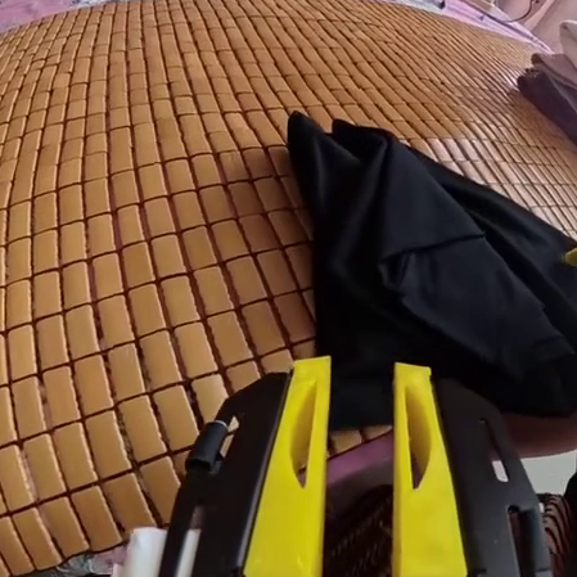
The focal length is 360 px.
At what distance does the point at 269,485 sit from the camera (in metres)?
0.073

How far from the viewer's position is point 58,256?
257mm

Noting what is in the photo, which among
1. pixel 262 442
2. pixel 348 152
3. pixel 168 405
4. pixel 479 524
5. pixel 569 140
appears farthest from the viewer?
pixel 569 140

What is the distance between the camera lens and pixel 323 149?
31.5 cm

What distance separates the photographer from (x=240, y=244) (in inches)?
10.92

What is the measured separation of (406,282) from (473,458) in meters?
0.194

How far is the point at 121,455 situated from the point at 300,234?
0.661 ft

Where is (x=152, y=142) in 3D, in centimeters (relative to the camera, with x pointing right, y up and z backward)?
(-13.1, 14.0, -32.8)

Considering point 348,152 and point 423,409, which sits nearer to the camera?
point 423,409

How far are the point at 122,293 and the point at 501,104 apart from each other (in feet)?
2.031

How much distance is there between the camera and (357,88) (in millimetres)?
439

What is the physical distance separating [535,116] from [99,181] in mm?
669

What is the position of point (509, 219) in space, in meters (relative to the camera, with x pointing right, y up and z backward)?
(0.215, 0.078, -0.317)

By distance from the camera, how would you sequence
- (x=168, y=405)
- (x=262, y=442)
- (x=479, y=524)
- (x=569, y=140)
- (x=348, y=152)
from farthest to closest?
(x=569, y=140) → (x=348, y=152) → (x=168, y=405) → (x=262, y=442) → (x=479, y=524)

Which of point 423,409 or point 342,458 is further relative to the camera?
point 342,458

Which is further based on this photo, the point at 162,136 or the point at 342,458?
the point at 162,136

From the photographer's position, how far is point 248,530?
0.062m

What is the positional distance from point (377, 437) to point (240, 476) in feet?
0.560

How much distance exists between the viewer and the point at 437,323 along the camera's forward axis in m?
0.246

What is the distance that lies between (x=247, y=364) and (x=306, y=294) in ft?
0.220

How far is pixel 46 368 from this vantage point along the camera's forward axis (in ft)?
0.696

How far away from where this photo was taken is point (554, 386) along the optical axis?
23.6 cm

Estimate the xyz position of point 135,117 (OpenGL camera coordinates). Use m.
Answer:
(-0.161, 0.178, -0.347)
